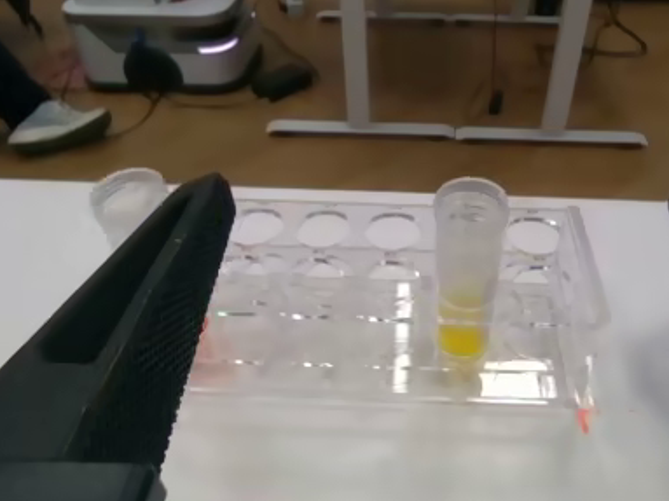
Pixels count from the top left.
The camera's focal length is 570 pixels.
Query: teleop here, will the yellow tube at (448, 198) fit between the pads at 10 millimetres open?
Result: no
